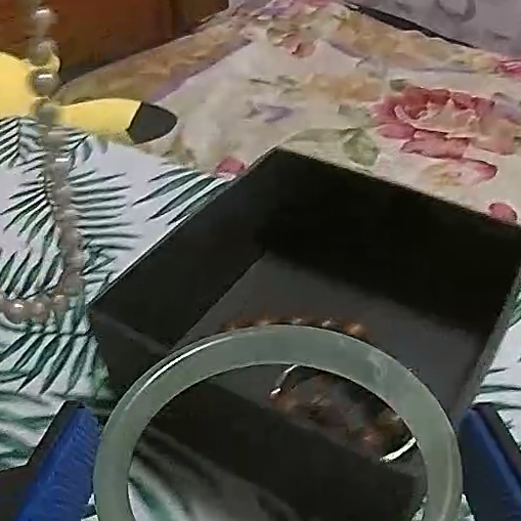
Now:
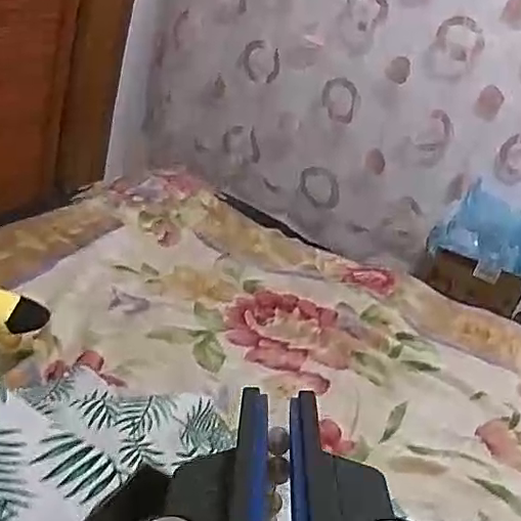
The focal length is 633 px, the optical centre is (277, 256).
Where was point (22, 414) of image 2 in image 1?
[128, 158]
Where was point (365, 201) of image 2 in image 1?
[503, 8]
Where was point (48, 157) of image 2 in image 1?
out of view
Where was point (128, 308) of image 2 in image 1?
[267, 117]
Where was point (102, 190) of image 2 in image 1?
[225, 18]
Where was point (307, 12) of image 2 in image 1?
out of view
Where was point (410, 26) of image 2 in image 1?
out of view
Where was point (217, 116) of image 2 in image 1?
out of view
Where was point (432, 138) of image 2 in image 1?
out of view
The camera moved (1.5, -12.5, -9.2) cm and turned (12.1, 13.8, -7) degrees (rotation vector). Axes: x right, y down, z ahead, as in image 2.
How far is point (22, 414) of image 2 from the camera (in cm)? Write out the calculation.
In image 1: (128, 158)
Lens distortion: too large to triangulate
Estimated depth ≈ 46.5 cm
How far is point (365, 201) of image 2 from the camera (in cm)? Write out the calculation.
In image 1: (503, 8)
Lens distortion: too large to triangulate
Estimated depth ≈ 217.6 cm
